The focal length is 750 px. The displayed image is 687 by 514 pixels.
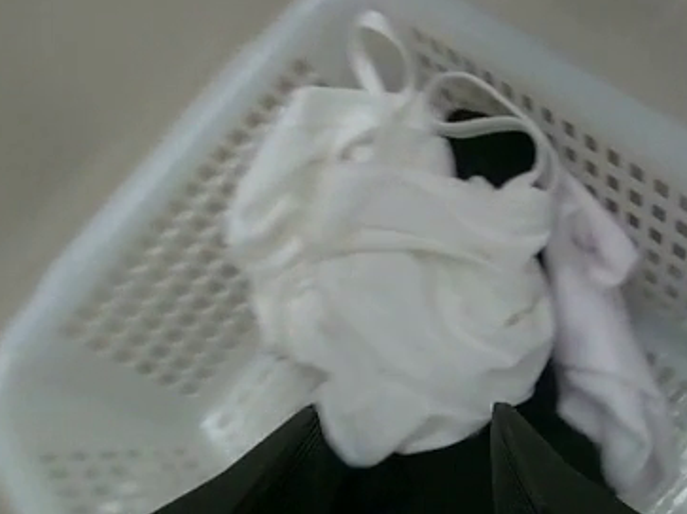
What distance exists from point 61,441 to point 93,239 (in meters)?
0.09

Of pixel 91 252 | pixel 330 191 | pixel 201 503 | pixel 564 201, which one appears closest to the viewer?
pixel 201 503

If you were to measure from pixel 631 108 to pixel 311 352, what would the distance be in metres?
0.16

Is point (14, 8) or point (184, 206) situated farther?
point (184, 206)

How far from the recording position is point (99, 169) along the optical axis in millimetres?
336

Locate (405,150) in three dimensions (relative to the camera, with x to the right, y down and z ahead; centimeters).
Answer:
(2.6, -4.2, 30.4)

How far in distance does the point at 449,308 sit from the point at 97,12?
171mm

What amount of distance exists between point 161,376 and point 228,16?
168mm

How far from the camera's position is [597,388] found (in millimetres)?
242

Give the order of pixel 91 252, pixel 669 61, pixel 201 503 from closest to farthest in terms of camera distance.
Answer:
pixel 201 503 < pixel 669 61 < pixel 91 252

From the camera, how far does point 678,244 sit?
0.835 ft

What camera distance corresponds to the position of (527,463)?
0.11 metres

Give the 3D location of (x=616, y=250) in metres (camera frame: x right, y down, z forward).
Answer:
(0.097, -0.003, 0.259)

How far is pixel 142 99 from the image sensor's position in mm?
329

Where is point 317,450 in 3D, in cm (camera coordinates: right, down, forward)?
(-0.5, 3.5, 13.4)

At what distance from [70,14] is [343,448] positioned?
0.19m

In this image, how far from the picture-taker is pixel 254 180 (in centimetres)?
34.4

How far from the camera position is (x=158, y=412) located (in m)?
0.37

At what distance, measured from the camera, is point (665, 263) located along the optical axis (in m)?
0.26

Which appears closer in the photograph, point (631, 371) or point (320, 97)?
point (631, 371)

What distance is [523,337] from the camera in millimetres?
241

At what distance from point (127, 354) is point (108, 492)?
69 millimetres
